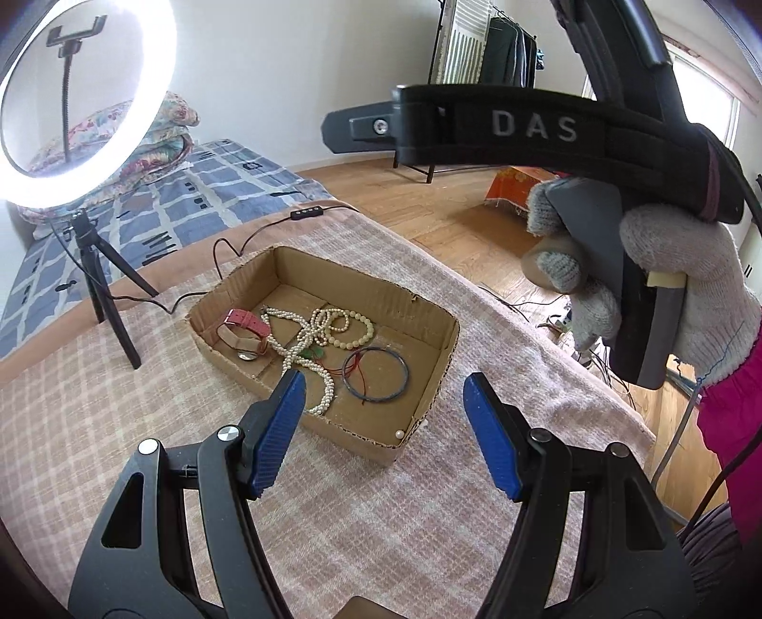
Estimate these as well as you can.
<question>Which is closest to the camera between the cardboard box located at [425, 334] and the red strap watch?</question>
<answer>red strap watch</answer>
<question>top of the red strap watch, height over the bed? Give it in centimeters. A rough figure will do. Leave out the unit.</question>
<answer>6</answer>
